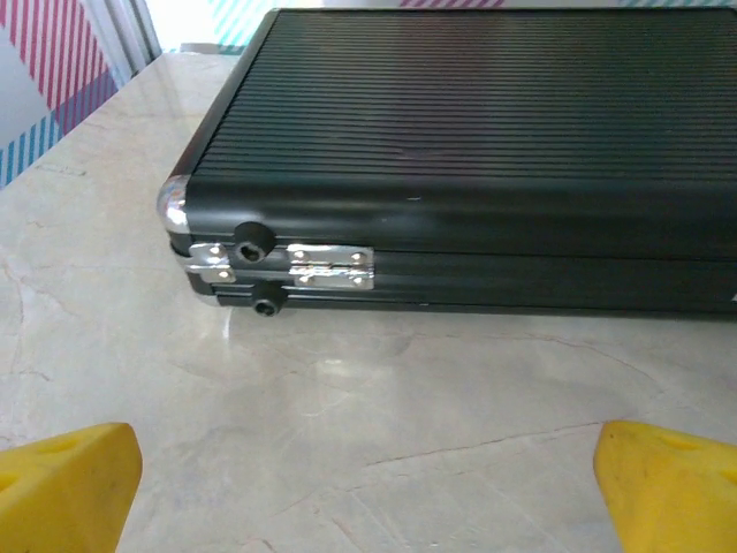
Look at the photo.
Looking at this photo, what's the depth of point (57, 482)? Tell me briefly. I'd say 0.071 m.
How far into the scene is point (105, 257), counting from the camera? Tell me briefly. It's 0.233 m away.
In this photo, does point (488, 83) lie less than 0.5 m from the point the shot was taken from? Answer yes or no. Yes
What distance is point (138, 309) from the camera at? Tell me briefly. Roughly 0.209 m.
Camera distance of point (548, 501)? Tell me briefly. It's roughly 0.149 m from the lens.
